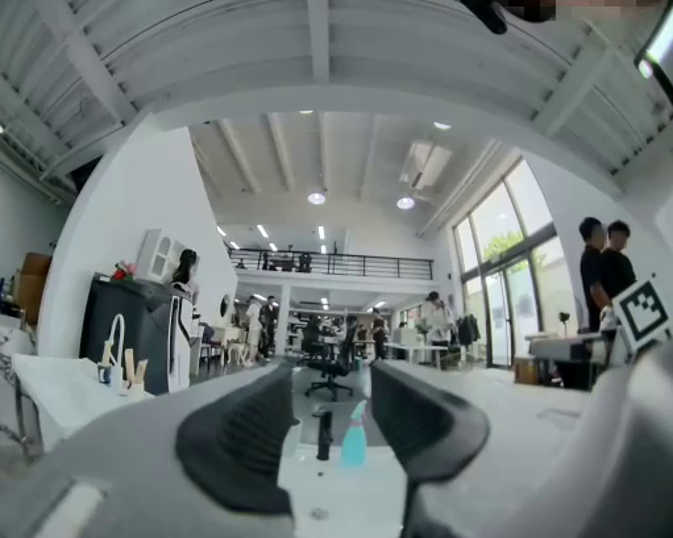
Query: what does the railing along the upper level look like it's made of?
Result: black metal
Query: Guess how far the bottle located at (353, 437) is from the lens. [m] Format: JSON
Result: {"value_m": 0.50}
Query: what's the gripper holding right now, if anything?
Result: nothing, it's empty
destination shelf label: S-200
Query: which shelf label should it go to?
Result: S-200
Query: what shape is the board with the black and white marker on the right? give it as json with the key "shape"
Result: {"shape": "square"}
